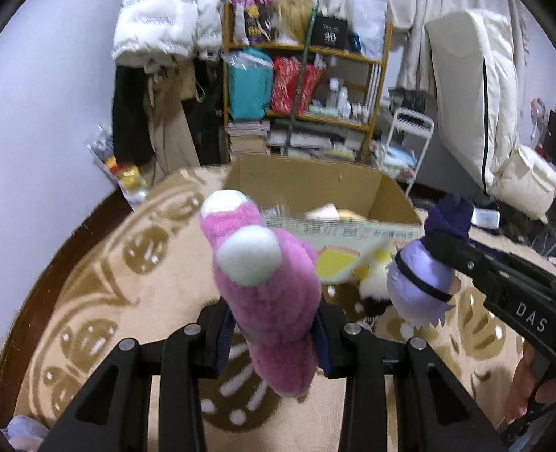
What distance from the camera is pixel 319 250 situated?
0.247 m

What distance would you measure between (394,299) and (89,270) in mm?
420

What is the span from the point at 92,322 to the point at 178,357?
0.296 meters

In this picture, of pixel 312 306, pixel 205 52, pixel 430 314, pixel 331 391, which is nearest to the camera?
pixel 312 306

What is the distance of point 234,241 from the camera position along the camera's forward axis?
0.225 feet

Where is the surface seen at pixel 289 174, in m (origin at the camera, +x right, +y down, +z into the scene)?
(0.017, -0.080, 0.341)

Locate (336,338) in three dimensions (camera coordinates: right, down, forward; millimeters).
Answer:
(22, 42, 74)

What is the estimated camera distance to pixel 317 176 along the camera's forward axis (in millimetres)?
343

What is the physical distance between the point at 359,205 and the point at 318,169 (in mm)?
103

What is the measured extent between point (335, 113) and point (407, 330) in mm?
935

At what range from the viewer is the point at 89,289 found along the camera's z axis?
0.817 feet

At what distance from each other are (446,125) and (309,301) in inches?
45.20

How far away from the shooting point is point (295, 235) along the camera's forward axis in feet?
0.760

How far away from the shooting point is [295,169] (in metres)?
0.336

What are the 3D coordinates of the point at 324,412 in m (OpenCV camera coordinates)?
(0.052, 0.200, 0.176)

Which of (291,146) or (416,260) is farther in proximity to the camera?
(291,146)

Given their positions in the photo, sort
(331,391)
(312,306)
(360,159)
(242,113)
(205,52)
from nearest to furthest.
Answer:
(312,306) < (331,391) < (205,52) < (242,113) < (360,159)

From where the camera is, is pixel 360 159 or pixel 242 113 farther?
pixel 360 159

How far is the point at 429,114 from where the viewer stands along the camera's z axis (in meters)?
0.920

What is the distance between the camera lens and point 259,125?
0.937 metres

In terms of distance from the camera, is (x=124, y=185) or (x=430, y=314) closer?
(x=430, y=314)

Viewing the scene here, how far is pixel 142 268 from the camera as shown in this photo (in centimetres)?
29.7

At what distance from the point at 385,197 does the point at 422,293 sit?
9.10 inches
